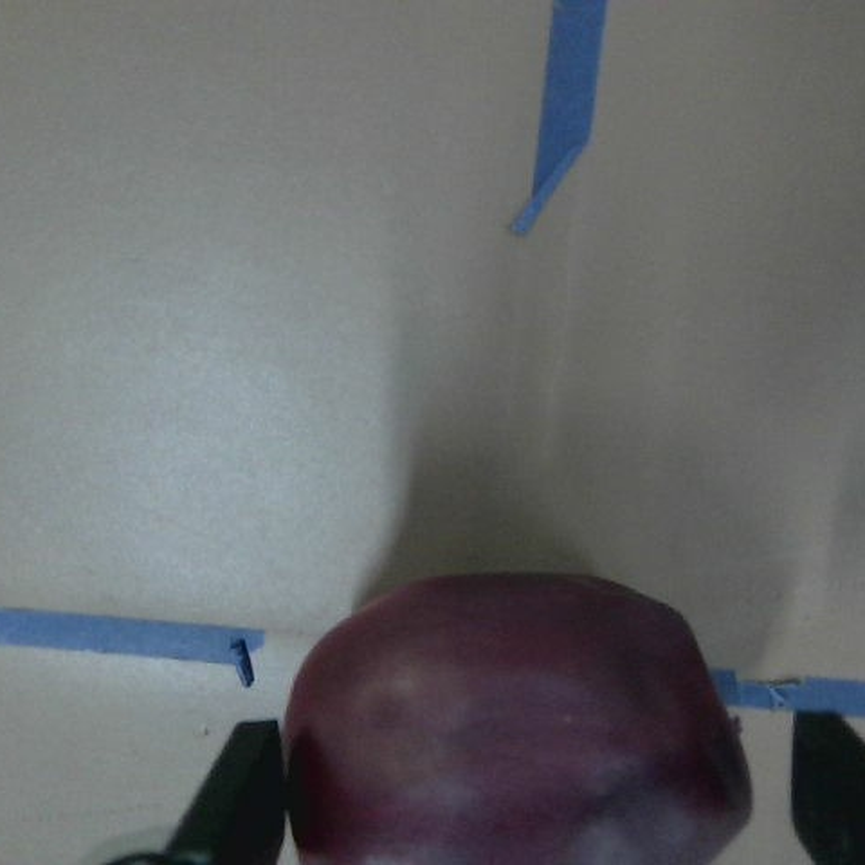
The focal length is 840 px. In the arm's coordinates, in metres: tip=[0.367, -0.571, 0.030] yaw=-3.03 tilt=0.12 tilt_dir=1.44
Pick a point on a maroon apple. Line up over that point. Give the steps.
Maroon apple: at (496, 719)
Spot straight below the gripper: (532, 734)
Gap right in the image ≈ -0.007 m
Gap up in the image ≈ 0.012 m
Image right, in the arm's axes = (cos(yaw), sin(yaw)) = (cos(-3.03), sin(-3.03)) = (-0.994, -0.111)
Image up, in the arm's axes = (-sin(yaw), cos(yaw)) = (0.111, -0.994)
Move = gap right × image right + gap up × image up = -0.007 × (-0.994, -0.111) + 0.012 × (0.111, -0.994) = (0.008, -0.011) m
New position = tip + move = (0.367, -0.571) + (0.008, -0.011) = (0.375, -0.582) m
Distance to move = √(0.008² + (-0.011)²) = 0.014 m
Lined up before moving (within 0.02 m)? 0.014 < 0.02, so yes
